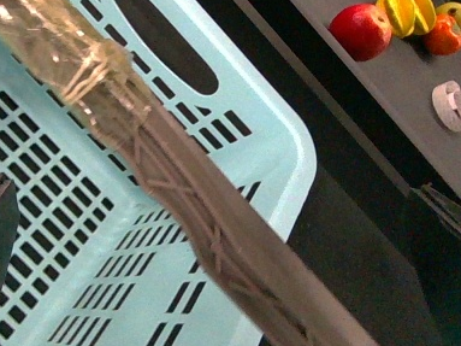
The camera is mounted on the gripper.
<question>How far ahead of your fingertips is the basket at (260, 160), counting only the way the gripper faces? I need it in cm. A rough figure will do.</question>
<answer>It's 22 centimetres.</answer>
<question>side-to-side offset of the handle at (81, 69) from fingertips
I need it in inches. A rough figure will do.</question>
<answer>1 inch left or so.</answer>
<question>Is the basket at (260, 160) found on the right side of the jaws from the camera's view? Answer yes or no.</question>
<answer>Yes.</answer>
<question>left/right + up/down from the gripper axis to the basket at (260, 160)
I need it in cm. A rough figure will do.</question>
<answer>The gripper should go 6 centimetres to the right and 15 centimetres down.</answer>
